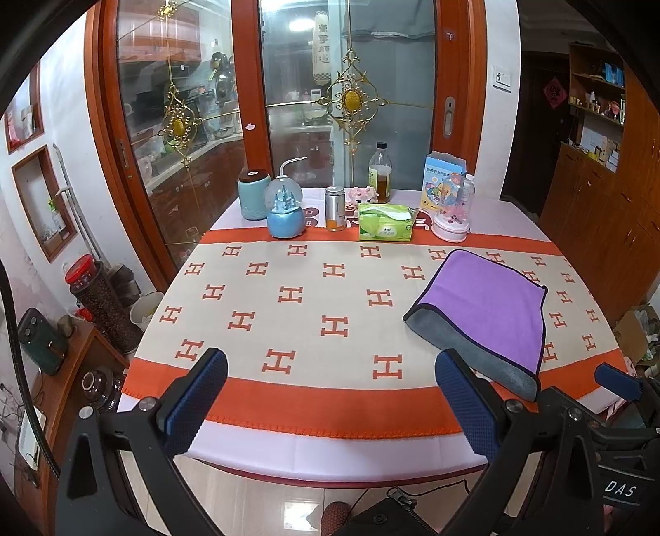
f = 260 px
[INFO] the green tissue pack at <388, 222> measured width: 13.8 centimeters.
